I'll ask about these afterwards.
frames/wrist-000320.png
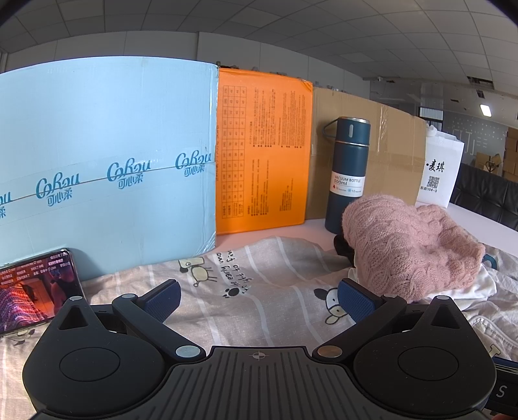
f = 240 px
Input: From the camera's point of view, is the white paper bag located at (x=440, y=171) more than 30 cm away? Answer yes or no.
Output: Yes.
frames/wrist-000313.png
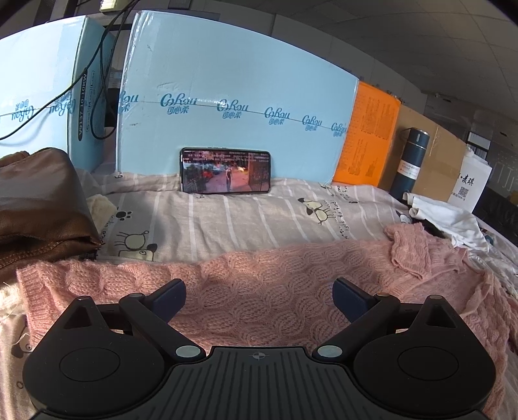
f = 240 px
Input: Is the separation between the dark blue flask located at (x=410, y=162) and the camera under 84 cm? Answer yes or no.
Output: Yes.
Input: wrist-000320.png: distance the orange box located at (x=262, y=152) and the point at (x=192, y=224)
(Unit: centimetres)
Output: I get 17.3 cm.
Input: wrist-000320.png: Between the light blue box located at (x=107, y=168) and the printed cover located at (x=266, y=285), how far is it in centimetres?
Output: approx 21.4 cm
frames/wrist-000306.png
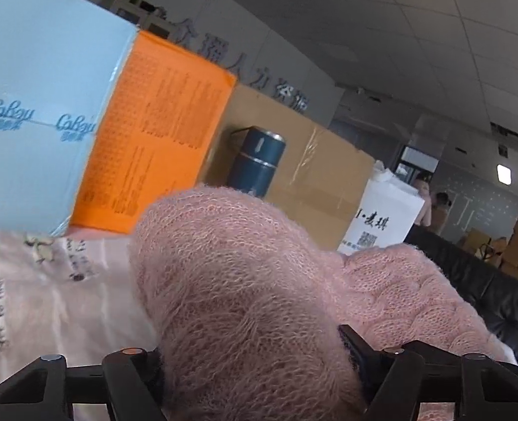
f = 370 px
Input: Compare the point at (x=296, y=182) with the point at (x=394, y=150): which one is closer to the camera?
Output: The point at (x=296, y=182), by the look of it.
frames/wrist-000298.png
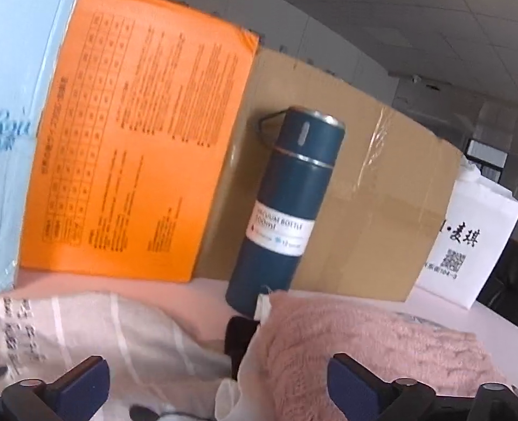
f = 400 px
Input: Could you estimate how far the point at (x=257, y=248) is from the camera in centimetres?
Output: Roughly 40.5 cm from the viewpoint.
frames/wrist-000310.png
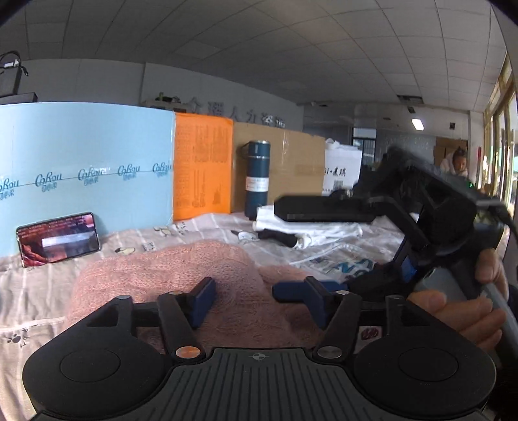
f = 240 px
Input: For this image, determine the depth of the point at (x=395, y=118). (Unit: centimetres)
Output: It's about 495.6 cm away.
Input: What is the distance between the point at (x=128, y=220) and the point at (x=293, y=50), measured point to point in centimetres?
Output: They're about 362.2 cm apart.
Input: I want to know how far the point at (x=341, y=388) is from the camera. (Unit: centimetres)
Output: It's roughly 4.5 cm from the lens.
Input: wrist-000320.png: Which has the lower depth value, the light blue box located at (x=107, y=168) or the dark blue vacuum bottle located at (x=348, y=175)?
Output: Looks like the light blue box.
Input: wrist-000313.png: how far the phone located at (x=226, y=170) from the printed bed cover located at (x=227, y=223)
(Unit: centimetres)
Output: About 11.7 cm apart.
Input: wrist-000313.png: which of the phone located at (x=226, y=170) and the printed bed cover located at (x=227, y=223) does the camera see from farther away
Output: Looks like the phone.
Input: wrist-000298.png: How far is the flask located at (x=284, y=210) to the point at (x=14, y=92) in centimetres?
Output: 26.3 cm or so.
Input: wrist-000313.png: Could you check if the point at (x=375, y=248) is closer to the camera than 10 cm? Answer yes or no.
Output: No.
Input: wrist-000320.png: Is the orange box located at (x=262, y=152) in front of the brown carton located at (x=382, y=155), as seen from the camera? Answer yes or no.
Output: Yes.
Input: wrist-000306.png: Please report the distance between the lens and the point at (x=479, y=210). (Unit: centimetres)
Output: Its depth is about 523.2 cm.
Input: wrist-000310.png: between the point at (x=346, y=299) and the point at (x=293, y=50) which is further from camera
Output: The point at (x=293, y=50), it's more distant.
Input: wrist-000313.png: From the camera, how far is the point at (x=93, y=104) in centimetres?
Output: The point at (x=93, y=104) sits about 29.9 cm away.
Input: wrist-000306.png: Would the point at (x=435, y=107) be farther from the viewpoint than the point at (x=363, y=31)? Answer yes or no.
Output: Yes.
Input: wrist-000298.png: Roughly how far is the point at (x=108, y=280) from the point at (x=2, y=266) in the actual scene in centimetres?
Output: That's roughly 12.2 cm.
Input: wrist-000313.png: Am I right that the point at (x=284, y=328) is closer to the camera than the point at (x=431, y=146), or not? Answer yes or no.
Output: Yes.
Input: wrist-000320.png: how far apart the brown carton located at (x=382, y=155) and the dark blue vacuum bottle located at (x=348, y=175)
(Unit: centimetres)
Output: roughly 18.3 cm
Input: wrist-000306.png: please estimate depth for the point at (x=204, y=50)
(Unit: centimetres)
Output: About 434.3 cm from the camera.
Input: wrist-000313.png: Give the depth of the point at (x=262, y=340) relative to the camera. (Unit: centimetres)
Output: It's about 14.1 cm away.
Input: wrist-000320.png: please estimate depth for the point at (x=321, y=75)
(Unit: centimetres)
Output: That's 435.9 cm.
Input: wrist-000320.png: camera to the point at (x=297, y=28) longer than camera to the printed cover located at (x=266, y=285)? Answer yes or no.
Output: Yes.
